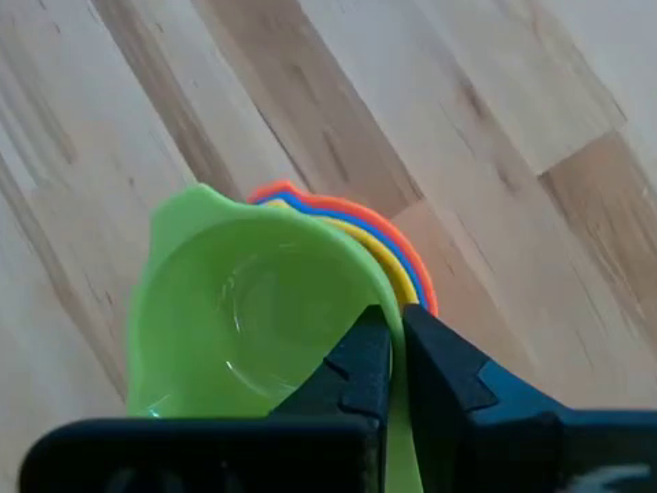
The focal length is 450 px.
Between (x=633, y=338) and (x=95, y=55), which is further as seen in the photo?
(x=95, y=55)

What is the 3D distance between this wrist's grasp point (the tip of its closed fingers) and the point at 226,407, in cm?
5.4

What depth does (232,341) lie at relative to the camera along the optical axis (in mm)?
130

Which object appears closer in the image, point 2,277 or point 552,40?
point 552,40

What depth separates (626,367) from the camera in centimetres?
17.9

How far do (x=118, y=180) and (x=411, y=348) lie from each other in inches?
7.89

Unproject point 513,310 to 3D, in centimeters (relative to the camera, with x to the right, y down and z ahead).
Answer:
(8.1, 2.8, 18.9)

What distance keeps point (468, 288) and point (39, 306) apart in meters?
0.223

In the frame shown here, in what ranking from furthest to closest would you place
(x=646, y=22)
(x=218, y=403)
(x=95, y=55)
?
(x=95, y=55)
(x=646, y=22)
(x=218, y=403)

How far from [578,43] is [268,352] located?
18.0cm

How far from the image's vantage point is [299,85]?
21.1 cm

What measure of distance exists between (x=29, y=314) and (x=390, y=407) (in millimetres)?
231

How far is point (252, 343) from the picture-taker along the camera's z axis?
130 mm

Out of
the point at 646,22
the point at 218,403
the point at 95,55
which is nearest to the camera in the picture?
the point at 218,403

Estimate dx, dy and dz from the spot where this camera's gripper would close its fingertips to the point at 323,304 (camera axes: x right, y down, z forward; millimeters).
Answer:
(-18, -3, 15)

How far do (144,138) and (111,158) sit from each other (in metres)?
0.021

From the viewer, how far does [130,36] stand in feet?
0.760

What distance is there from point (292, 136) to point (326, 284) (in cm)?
11.1

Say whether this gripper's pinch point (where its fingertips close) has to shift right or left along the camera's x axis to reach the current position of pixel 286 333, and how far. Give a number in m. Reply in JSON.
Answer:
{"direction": "left", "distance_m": 0.028}

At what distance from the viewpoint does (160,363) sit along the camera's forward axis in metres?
0.118

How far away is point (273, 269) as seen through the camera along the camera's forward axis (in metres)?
0.126

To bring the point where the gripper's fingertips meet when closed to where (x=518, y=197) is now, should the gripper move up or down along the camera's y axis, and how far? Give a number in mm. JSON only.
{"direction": "up", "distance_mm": 40}

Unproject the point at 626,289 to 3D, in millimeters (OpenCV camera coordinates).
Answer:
(126, 18, 179)

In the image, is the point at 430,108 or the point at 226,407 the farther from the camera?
the point at 430,108

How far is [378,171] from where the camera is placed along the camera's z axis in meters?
0.203

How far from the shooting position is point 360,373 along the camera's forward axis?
0.069m

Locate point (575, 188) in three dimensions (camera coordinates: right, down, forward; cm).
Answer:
(10.6, -2.5, 18.3)
